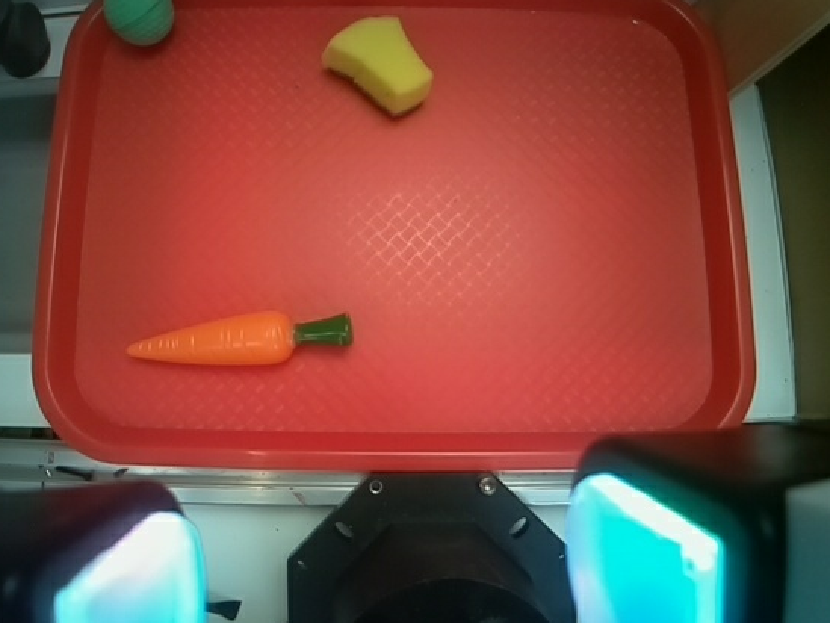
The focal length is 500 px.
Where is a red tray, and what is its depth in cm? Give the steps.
Position in the image: (537, 244)
Edges: (44, 219), (741, 219)
Size in pixels = 741 - 44 = 697 px
Actual size ≈ 39.8 cm
Distance = focal length * actual size / size in pixels = 500 * 39.8 / 697 = 28.6 cm
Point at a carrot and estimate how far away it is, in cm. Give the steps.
Position in the image: (219, 340)
Edges: (127, 349), (353, 332)
Size in pixels = sqrt((353 - 127)^2 + (349 - 332)^2) = 227 px
Actual size ≈ 12.6 cm
Distance = focal length * actual size / size in pixels = 500 * 12.6 / 227 = 27.8 cm
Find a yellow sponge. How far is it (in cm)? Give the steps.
Position in the image: (378, 65)
Edges: (341, 28), (428, 92)
Size in pixels = sqrt((428 - 341)^2 + (92 - 28)^2) = 108 px
Actual size ≈ 6.2 cm
Distance = focal length * actual size / size in pixels = 500 * 6.2 / 108 = 28.7 cm
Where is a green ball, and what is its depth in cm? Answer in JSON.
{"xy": [139, 11], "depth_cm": 27.2}
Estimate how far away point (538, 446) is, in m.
0.266
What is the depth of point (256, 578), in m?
0.275
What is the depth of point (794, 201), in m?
0.278
